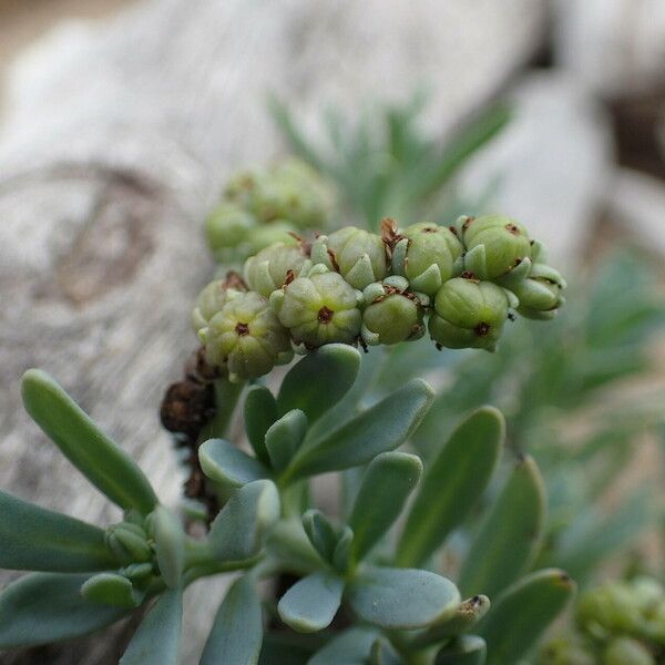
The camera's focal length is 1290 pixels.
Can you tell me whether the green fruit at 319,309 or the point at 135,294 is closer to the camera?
the green fruit at 319,309
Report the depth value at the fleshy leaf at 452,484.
7.9 cm
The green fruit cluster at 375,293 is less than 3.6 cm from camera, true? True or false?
false
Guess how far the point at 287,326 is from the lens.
6.9 cm
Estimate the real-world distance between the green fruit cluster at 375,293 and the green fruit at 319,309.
0.3 cm
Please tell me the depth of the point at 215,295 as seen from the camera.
7.3 cm
